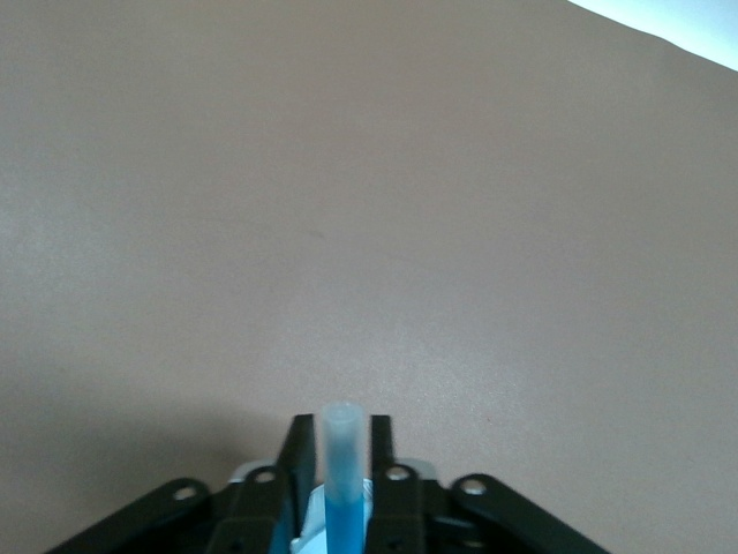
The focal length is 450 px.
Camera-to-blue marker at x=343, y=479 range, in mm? 144
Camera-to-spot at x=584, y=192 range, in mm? 353
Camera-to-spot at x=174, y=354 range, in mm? 274
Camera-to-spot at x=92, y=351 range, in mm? 268
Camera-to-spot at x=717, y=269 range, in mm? 351
